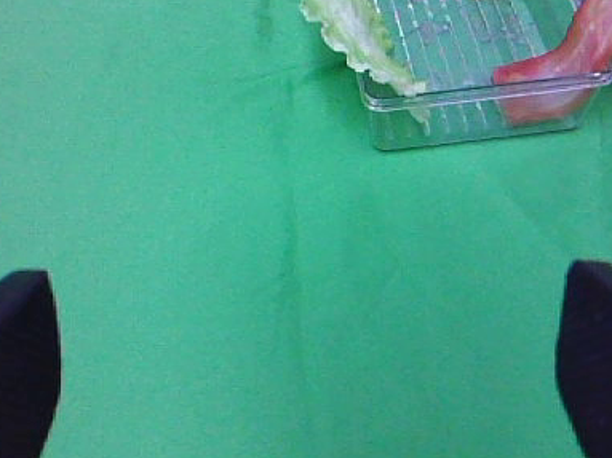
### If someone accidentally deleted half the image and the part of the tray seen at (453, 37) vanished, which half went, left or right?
right

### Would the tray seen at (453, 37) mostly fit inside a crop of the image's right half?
yes

